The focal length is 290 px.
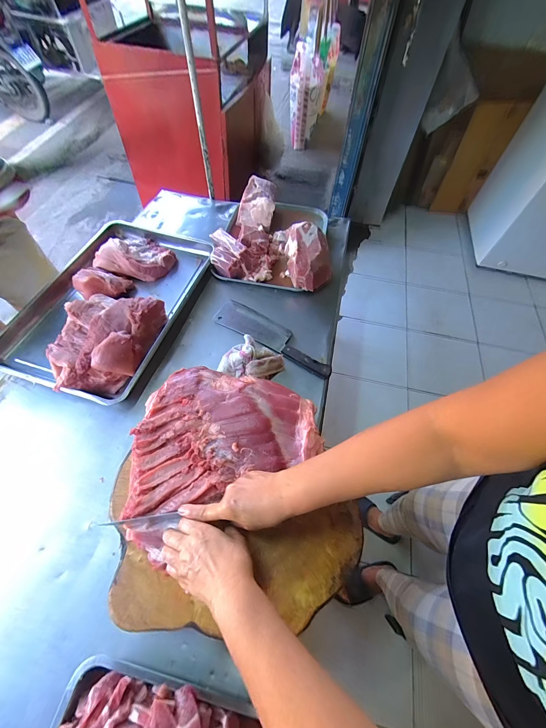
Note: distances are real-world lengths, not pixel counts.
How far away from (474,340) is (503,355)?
18.4 cm

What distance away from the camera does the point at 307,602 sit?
1.372 ft

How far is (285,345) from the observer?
762 millimetres

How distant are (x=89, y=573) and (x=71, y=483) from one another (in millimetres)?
172

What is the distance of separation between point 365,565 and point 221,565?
3.103 ft

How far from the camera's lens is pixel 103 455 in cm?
61.7

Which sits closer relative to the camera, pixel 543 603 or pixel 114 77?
pixel 543 603

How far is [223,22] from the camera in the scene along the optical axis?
1.405m

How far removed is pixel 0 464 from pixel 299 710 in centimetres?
70.2

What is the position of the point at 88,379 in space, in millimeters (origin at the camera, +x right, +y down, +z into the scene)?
(-413, 35, 643)

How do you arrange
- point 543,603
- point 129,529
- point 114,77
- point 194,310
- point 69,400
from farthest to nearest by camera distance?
point 114,77
point 194,310
point 69,400
point 129,529
point 543,603

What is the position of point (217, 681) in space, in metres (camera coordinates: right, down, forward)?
(-0.085, 0.486, 0.439)

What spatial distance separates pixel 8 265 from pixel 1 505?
2.472ft

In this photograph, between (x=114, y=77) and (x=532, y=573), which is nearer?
(x=532, y=573)

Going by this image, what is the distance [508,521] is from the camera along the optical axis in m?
0.271

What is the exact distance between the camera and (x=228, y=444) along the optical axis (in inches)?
19.27

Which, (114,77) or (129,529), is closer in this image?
(129,529)

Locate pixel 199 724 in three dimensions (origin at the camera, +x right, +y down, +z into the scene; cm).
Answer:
(-9.6, 47.3, 37.6)

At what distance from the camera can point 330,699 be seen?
0.816 feet

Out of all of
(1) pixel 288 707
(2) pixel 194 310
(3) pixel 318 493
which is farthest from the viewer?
(2) pixel 194 310

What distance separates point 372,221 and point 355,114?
2.536 feet

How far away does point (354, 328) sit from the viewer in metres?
1.682

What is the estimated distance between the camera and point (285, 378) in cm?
72.6
